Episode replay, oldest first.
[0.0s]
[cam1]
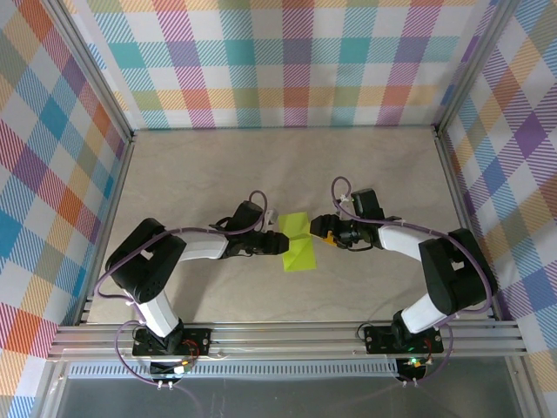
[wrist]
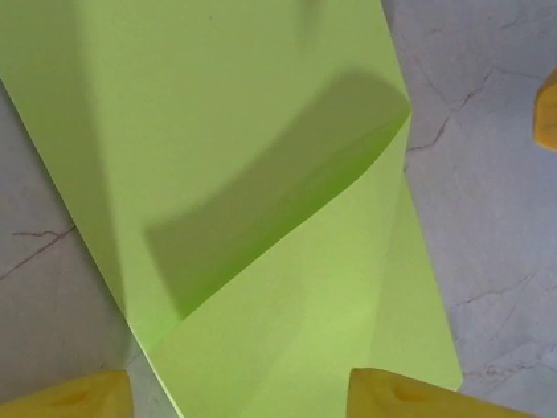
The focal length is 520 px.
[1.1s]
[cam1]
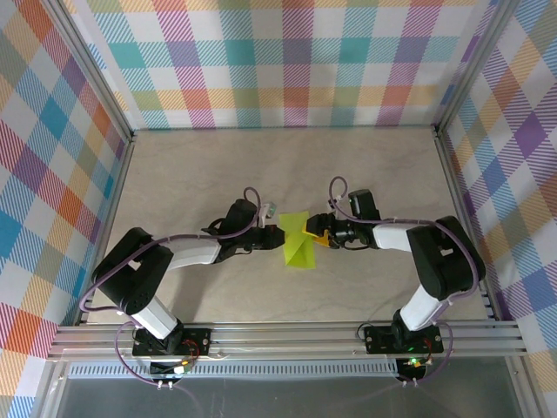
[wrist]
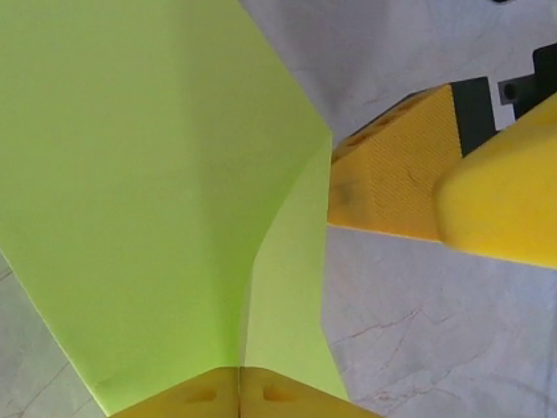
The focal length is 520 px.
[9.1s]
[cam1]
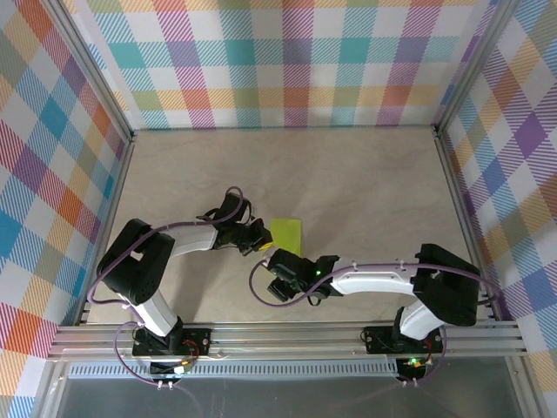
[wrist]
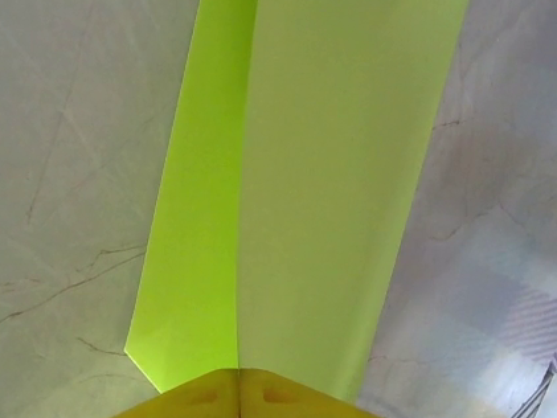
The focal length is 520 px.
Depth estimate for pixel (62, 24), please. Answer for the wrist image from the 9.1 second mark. 0.069 m
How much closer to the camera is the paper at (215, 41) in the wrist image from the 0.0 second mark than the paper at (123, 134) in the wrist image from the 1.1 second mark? 0.034 m
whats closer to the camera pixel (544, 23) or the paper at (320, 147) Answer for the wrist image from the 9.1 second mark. the paper at (320, 147)
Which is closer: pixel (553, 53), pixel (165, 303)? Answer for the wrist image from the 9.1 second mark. pixel (165, 303)
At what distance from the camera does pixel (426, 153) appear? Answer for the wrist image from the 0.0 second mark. 0.166 m
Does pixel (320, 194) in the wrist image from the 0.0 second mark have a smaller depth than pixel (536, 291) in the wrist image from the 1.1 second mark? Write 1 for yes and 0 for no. 1
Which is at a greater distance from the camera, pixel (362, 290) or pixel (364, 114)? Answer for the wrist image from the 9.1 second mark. pixel (362, 290)
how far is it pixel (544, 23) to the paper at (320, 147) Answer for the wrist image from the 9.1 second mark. 0.138 m
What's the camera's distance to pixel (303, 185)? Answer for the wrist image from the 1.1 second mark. 0.197 m
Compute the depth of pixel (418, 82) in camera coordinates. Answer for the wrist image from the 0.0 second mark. 0.162 m
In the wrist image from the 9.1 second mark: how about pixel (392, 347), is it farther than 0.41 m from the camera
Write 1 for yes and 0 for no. 0
